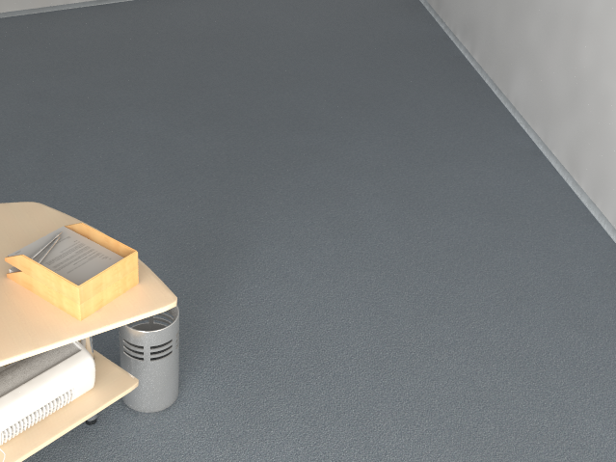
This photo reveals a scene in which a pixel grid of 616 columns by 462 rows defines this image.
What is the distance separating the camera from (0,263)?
98.3 inches

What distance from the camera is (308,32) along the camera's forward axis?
649cm

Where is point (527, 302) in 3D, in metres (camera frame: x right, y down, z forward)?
(0.95, 0.31, 3.80)

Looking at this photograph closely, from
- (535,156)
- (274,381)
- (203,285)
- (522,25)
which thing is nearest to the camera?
(274,381)

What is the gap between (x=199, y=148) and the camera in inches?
187

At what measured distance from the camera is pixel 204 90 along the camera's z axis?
5436 mm

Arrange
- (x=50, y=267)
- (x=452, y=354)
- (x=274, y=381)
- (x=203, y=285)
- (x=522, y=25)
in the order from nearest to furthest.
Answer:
(x=50, y=267), (x=274, y=381), (x=452, y=354), (x=203, y=285), (x=522, y=25)

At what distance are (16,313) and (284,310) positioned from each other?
1476 millimetres

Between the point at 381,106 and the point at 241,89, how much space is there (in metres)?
0.91

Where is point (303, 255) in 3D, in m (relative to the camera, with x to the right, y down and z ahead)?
(-0.02, 0.11, 3.96)

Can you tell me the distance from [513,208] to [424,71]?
182 cm

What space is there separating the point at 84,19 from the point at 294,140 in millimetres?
2427

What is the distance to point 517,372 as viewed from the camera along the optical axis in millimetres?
3412

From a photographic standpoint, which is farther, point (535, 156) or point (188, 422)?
point (535, 156)

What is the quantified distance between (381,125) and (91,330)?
321 cm

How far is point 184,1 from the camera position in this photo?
6904 mm

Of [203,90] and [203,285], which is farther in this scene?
[203,90]

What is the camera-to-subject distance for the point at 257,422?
3.06 m

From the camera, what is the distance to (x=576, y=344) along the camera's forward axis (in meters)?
3.59

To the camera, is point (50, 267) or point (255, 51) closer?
point (50, 267)

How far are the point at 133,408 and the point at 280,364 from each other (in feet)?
1.94

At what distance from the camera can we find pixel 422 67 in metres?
6.05

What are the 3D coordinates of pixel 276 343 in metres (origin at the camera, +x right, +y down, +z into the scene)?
(-0.13, 0.45, 3.43)
